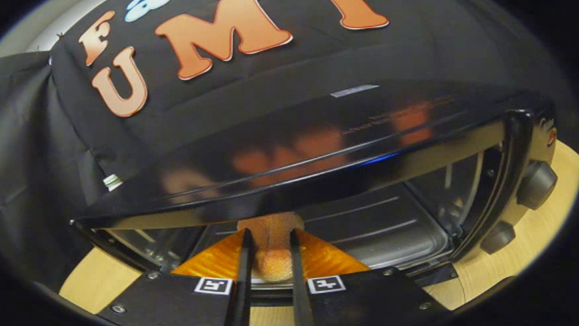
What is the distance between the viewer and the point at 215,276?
0.08m

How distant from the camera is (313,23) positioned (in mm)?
493

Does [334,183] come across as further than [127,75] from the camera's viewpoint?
No

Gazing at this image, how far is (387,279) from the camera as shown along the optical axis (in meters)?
0.07

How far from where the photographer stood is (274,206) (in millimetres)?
77

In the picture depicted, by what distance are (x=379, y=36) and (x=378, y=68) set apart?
118 millimetres

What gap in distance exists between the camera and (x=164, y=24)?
48.1cm

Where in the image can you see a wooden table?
(542, 240)

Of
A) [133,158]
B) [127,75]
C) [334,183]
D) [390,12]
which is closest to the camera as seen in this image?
[334,183]

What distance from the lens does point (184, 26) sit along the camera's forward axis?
1.615 feet

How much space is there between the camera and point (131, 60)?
0.54 metres

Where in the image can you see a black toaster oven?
(305,141)

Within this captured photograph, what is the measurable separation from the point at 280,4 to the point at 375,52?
0.32 m

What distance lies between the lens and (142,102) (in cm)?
62.9

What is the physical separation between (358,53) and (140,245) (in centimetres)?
68.5

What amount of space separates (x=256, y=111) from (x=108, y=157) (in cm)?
76.3

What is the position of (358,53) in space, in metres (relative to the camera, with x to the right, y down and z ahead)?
(0.210, -0.359, 0.532)

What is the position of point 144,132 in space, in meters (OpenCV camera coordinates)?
(-0.554, -0.131, 0.686)

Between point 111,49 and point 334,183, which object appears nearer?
point 334,183
